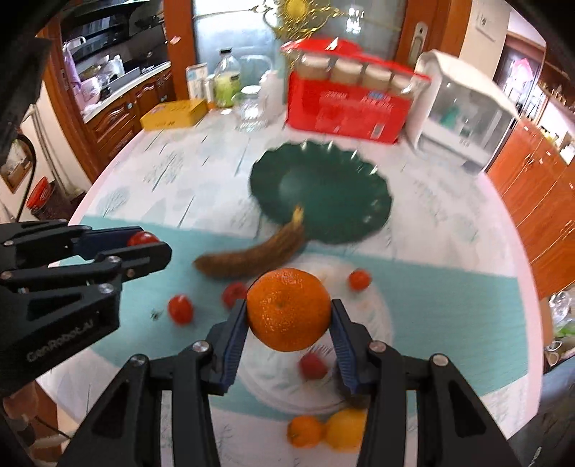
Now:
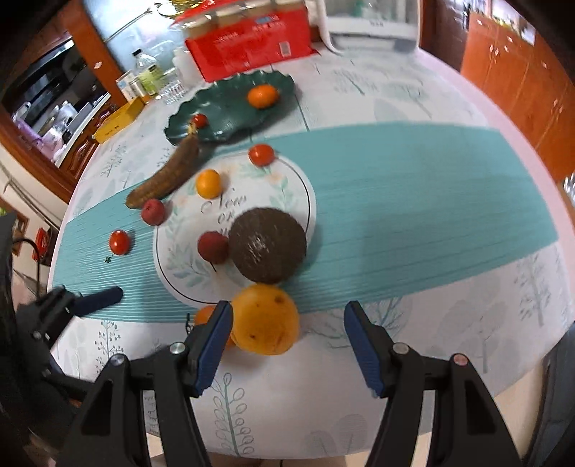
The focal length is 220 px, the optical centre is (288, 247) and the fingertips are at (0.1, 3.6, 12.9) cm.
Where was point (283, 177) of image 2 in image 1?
[371, 308]
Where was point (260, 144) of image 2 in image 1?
[364, 272]
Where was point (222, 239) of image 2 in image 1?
[323, 363]
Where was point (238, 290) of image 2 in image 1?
[323, 402]
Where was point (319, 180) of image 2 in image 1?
[400, 327]
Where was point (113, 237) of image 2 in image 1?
[174, 302]
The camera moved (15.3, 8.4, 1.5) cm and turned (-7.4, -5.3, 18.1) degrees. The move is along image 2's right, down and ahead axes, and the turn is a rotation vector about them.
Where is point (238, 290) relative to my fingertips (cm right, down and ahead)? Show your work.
Same point in image 1: (323, 402)
Lens distortion: too large to triangulate
Estimated depth ≈ 20.0 cm
Right of the camera ≈ -4.7 cm
Down from the camera ≈ 4.1 cm
From the fingertips = (right, down, depth) − fingertips = (-4.7, 4.1, 20.0) − (0.1, 3.6, 12.9) = (-4.8, 0.5, 7.1) cm
Between the fingers? no
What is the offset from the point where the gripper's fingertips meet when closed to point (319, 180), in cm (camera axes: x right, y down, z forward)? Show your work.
Same point in image 1: (400, 327)
Lens distortion: too large to triangulate
Estimated depth ≈ 23.3 cm
Right of the camera ≈ 3.4 cm
Down from the camera ≈ -7.3 cm
From the fingertips = (right, down, depth) − fingertips = (3.4, -7.3, 23.3) − (0.1, 3.6, 12.9) = (3.3, -10.9, 10.4) cm
Between the fingers? no
